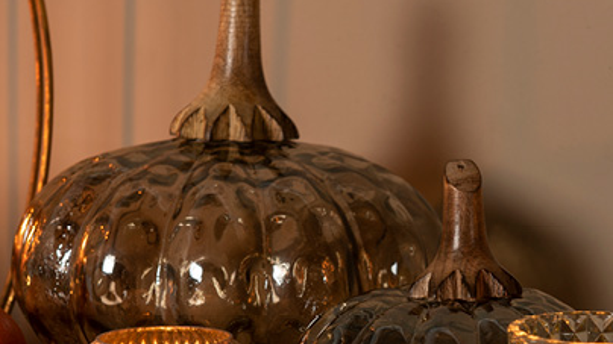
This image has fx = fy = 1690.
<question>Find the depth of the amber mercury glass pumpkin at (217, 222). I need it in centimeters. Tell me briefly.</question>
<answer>The camera is 84 centimeters from the amber mercury glass pumpkin at (217, 222).</answer>
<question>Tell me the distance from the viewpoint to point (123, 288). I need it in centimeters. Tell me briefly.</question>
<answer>Depth: 85 centimeters.</answer>
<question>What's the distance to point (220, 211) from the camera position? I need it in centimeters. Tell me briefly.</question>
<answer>Point (220, 211) sits about 84 centimeters away.</answer>
